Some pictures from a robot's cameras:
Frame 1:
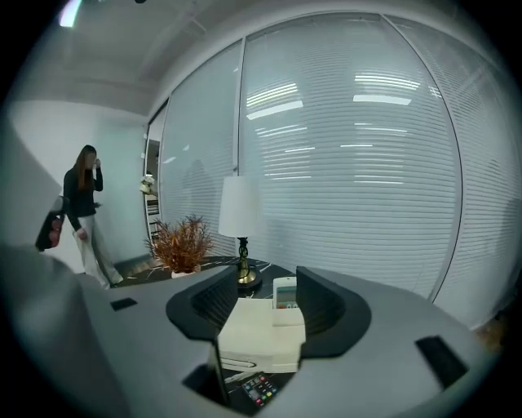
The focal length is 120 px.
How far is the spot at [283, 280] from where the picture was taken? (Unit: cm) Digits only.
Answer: 20.7
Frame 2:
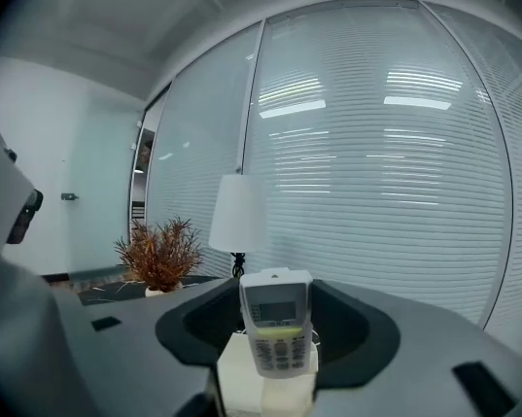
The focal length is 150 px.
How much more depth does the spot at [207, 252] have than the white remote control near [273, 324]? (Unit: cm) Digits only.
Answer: 61.1
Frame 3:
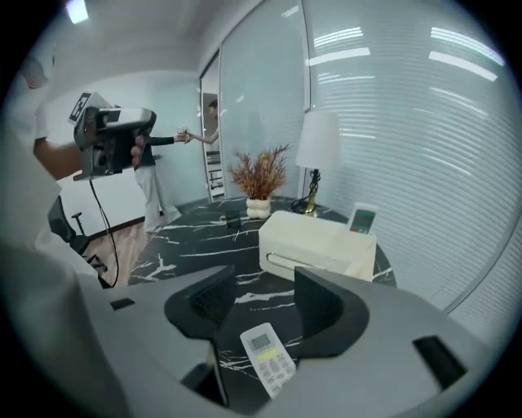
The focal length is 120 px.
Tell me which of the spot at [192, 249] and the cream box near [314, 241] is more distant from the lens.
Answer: spot at [192, 249]
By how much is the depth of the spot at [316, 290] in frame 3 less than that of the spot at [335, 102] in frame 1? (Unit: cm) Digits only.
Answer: 29.3
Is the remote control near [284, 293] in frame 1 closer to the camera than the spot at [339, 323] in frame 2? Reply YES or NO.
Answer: NO
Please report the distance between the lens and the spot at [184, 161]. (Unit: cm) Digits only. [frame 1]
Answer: 80.6
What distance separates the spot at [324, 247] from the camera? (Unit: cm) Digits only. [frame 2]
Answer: 42.2
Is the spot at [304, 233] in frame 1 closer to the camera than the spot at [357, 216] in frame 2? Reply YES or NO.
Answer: NO
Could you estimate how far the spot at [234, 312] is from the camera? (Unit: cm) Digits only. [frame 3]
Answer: 18.5
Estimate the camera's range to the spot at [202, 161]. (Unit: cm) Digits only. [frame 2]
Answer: 73.9
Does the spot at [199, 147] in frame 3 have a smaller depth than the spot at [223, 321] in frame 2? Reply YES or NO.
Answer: NO
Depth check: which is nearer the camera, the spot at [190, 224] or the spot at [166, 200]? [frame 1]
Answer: spot at [190, 224]
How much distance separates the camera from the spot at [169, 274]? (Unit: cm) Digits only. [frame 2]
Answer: 30.2
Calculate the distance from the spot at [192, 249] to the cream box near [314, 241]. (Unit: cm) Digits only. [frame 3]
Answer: 32.9
